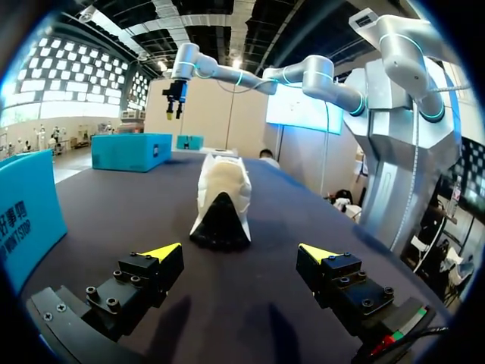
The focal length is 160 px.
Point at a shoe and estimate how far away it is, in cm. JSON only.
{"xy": [220, 199], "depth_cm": 19.8}
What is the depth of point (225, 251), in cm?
21.9
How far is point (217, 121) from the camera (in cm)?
232.8
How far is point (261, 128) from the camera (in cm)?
230.4
